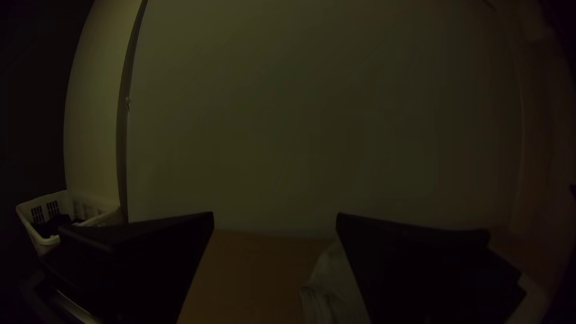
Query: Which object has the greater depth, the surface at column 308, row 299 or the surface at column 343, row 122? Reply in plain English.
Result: I think the surface at column 343, row 122.
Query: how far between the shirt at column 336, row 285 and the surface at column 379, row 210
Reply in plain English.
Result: It's about 12 inches.
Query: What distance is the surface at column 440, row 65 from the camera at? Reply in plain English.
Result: It's roughly 18 inches from the lens.
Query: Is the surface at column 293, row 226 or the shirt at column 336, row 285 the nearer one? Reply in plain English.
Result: Should be the shirt at column 336, row 285.
